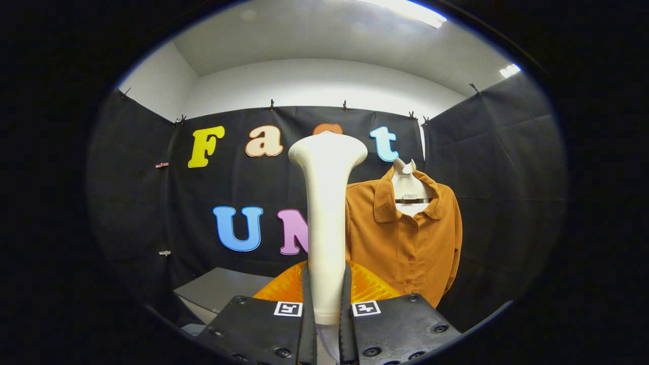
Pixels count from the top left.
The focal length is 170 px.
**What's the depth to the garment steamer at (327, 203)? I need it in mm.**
Estimated at 126 mm.

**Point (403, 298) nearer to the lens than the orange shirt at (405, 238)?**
Yes

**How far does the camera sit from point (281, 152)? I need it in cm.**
The depth is 93.1 cm.

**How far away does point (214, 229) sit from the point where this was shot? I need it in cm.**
It's about 81.0 cm away.

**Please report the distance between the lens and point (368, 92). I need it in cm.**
The depth is 111.6 cm.

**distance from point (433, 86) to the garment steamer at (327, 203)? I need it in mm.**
It comes to 2246 mm.

